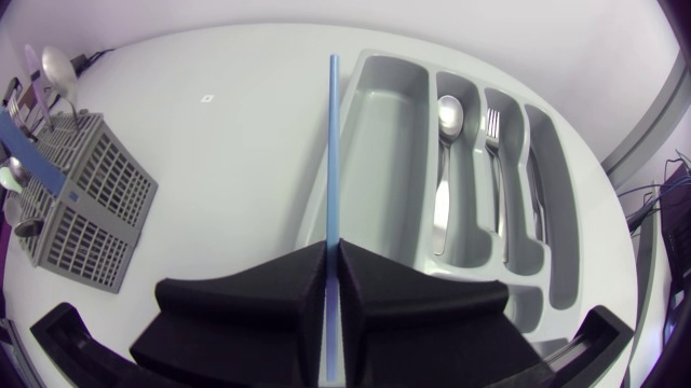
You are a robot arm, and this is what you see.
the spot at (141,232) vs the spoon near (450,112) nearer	spot at (141,232)
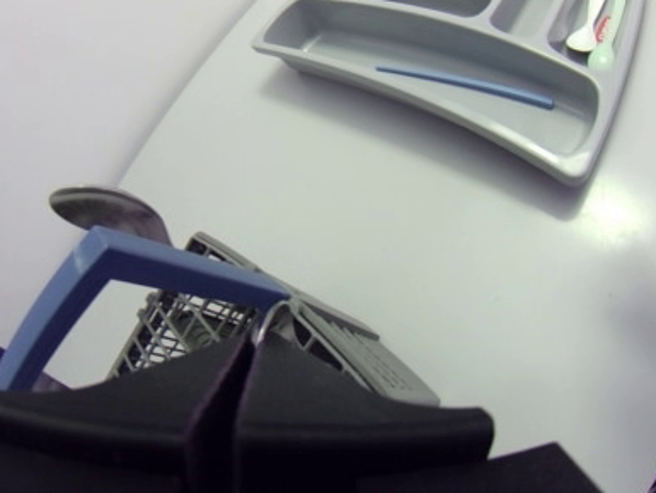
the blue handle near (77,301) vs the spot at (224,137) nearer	blue handle near (77,301)
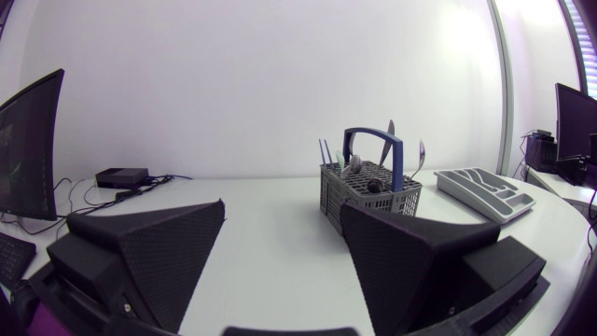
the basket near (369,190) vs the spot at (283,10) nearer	basket near (369,190)
